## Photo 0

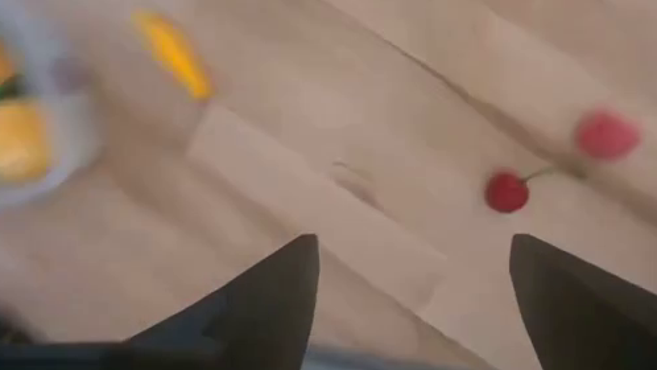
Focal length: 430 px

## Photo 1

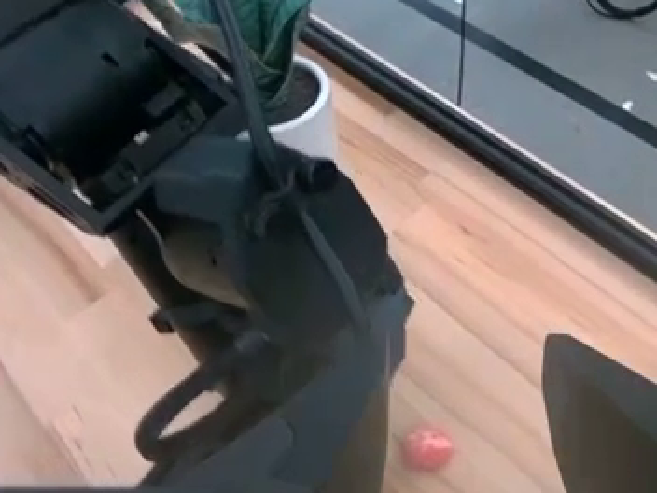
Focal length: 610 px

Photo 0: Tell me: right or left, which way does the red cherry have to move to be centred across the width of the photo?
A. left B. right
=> A. left
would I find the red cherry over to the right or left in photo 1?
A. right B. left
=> A. right
